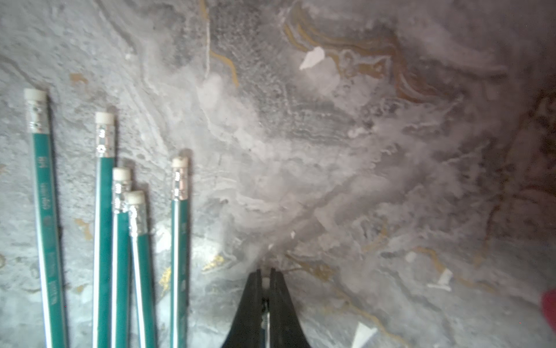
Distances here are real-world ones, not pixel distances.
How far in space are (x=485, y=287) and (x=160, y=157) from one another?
17.1 centimetres

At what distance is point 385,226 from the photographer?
96mm

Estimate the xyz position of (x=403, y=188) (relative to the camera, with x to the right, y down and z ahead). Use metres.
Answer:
(0.066, 0.007, 0.094)

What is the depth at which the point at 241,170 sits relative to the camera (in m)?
0.095

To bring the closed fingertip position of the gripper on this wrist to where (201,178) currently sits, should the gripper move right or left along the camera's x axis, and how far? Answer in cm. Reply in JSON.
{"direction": "left", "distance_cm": 3.3}

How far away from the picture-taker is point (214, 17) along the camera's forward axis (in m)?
0.091

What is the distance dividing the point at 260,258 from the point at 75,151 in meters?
0.104

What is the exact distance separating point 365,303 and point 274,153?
0.275ft

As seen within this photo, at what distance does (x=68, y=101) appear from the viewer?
0.312 ft

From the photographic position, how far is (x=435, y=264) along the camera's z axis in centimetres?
9.6

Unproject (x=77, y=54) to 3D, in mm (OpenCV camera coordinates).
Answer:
(-91, -53, 93)

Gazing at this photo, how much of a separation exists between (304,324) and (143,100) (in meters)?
0.131

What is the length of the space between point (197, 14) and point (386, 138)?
105 mm

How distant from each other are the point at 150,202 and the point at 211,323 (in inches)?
2.59

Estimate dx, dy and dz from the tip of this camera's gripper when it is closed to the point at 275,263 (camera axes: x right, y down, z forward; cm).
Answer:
(0.3, -0.8, 0.3)

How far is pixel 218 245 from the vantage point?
9.8cm

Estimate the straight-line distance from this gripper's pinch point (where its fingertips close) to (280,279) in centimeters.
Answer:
1.3

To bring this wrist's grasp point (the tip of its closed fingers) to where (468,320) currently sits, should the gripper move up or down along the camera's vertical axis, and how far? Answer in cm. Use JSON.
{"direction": "down", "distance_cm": 1.9}

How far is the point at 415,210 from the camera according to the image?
0.311 ft

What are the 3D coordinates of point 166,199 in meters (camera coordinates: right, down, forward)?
(-0.050, 0.013, 0.096)

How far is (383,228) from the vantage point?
0.096m

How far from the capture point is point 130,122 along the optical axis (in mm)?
95
